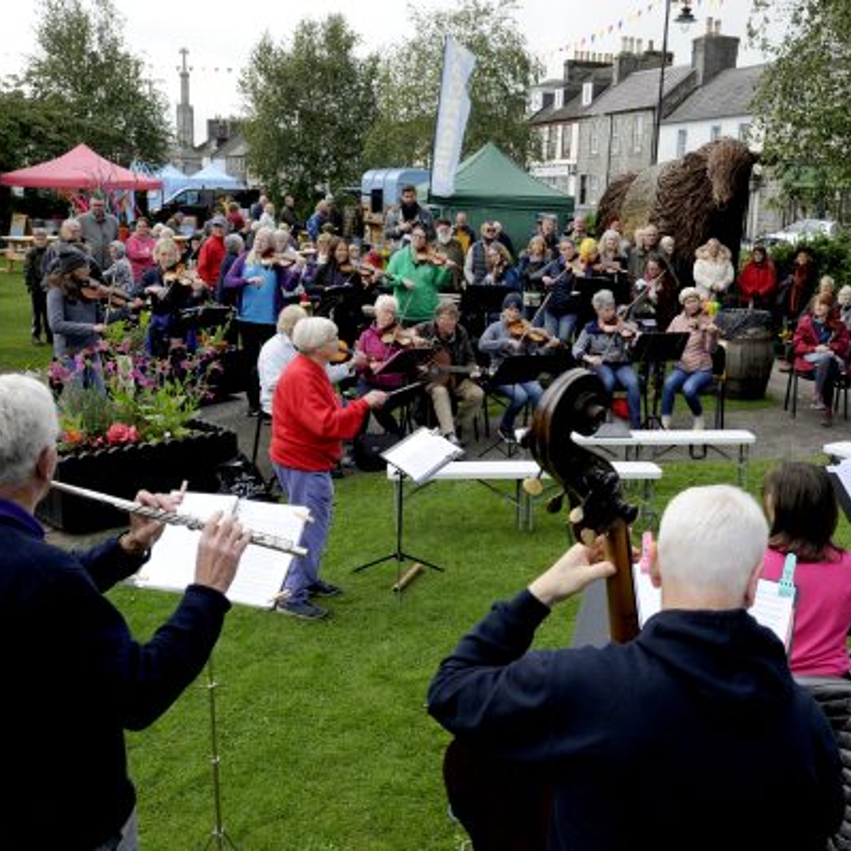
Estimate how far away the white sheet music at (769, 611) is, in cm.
363.3
